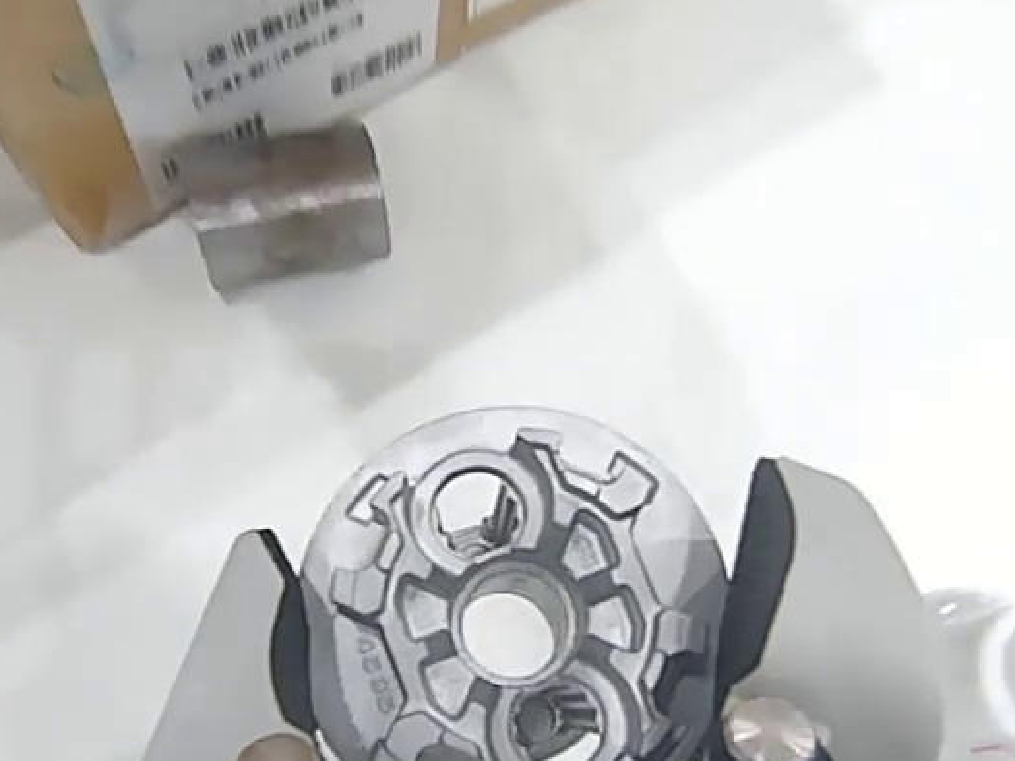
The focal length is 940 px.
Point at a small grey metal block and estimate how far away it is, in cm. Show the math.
Pixel: (289, 202)
Opposite edges: (190, 226), (381, 180)
Size in pixels = sqrt((381 - 190)^2 + (226 - 180)^2) = 196 px
Actual size ≈ 5.1 cm
Depth = focal length * actual size / size in pixels = 940 * 5.1 / 196 = 24.5 cm
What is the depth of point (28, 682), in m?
0.240
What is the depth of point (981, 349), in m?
0.301
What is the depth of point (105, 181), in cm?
24.7
